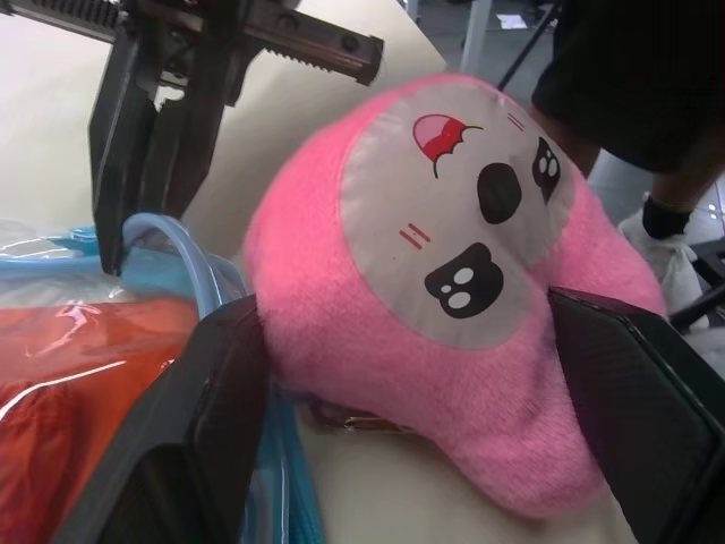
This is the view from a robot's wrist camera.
If you stretched a string from point (414, 37) straight to point (702, 366), how long would it be, in centimetres? Use a full sentence.
Answer:
Between point (414, 37) and point (702, 366), the distance is 26.2 centimetres.
What's the distance from my viewpoint to point (124, 87), in centimetres? Use a full sentence.
Answer:
From the viewpoint of this photo, point (124, 87) is 11.9 centimetres away.
Could you estimate how far point (563, 365) is from the camera, in centimetres? Use a full sentence.
Answer:
Point (563, 365) sits 8.8 centimetres from the camera.
